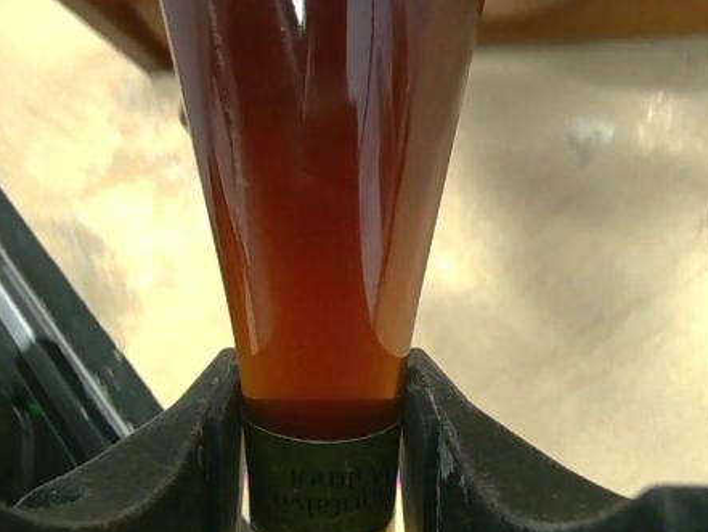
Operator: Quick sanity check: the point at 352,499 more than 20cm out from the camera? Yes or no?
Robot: no
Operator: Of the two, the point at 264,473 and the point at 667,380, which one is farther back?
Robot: the point at 667,380
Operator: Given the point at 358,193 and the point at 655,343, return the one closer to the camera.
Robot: the point at 358,193
